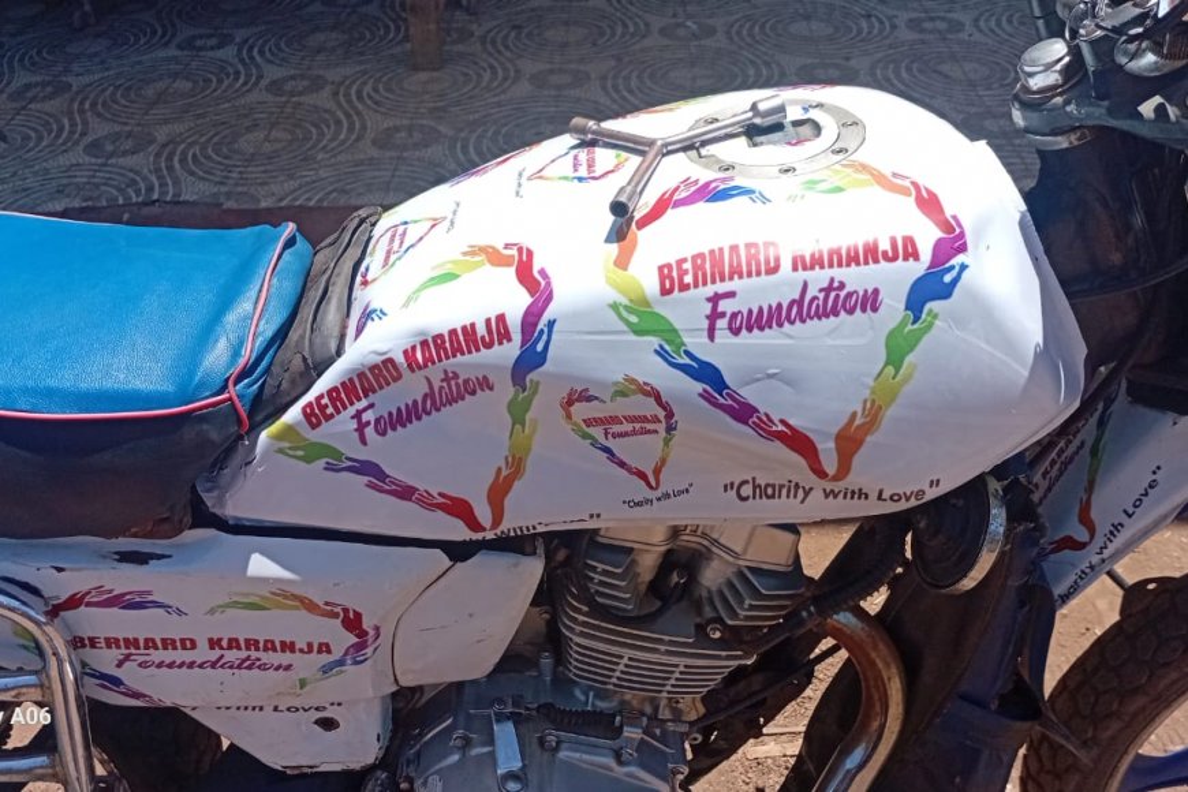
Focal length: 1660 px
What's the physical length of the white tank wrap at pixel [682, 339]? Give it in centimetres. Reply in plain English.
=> Judging from the image, the white tank wrap at pixel [682, 339] is about 56.0 cm long.
